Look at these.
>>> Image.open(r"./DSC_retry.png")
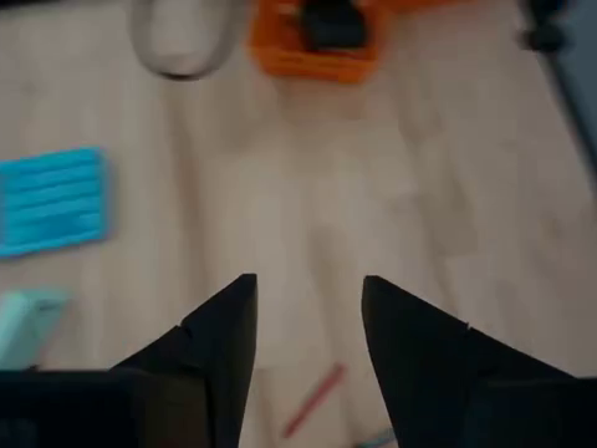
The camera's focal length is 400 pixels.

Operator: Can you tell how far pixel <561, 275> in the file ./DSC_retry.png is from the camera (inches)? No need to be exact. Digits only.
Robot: 17
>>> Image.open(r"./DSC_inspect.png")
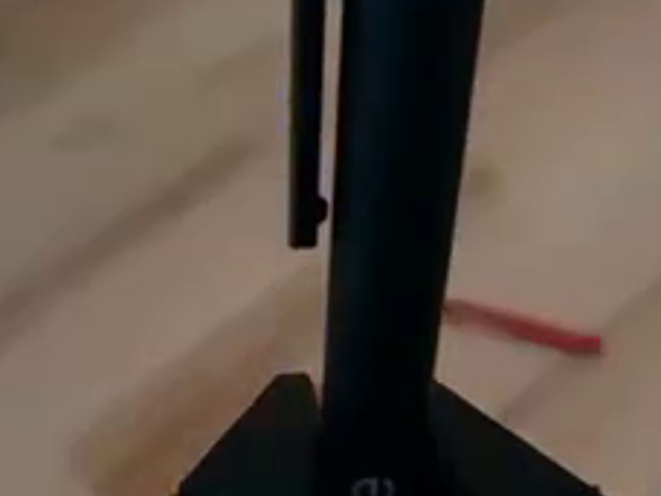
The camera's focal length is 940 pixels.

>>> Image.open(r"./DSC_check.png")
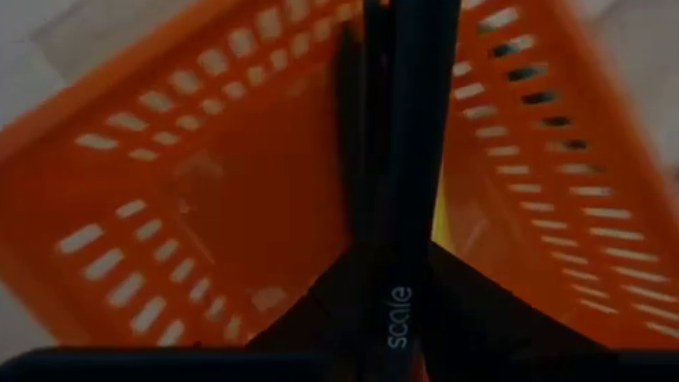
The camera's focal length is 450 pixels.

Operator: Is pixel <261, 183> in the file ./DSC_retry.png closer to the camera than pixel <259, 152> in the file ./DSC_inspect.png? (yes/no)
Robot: No
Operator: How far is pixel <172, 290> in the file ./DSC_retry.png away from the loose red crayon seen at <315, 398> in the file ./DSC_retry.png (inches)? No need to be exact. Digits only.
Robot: 7
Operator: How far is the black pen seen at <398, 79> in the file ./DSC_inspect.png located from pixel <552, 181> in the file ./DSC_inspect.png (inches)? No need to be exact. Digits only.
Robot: 13
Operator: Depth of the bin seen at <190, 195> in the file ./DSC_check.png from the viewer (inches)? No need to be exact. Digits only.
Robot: 5
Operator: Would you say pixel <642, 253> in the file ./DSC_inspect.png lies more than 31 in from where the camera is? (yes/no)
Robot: No
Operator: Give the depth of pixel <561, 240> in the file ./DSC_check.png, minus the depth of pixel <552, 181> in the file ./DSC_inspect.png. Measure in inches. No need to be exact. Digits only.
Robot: -10
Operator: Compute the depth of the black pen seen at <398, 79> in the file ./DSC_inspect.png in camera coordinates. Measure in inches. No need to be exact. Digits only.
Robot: 3
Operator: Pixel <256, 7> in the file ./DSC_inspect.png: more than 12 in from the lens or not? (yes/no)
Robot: Yes
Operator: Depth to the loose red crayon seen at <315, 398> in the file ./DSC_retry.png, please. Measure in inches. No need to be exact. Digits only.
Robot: 16
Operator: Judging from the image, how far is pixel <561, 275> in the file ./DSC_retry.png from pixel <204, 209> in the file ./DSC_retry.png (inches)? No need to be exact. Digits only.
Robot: 16
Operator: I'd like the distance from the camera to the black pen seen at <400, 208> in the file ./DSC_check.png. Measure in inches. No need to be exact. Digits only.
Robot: 3
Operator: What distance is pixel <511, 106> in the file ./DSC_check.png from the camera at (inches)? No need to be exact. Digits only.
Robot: 5
